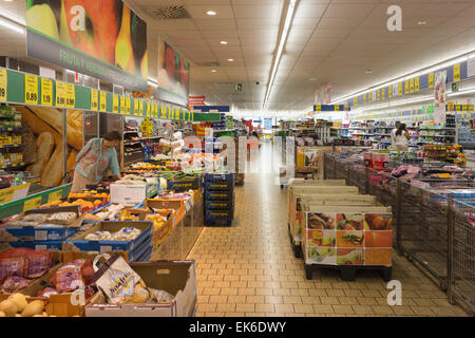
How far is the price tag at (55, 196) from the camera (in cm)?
505.7
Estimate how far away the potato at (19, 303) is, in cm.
208.8
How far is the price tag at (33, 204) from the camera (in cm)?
441.4
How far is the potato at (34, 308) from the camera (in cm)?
206.0
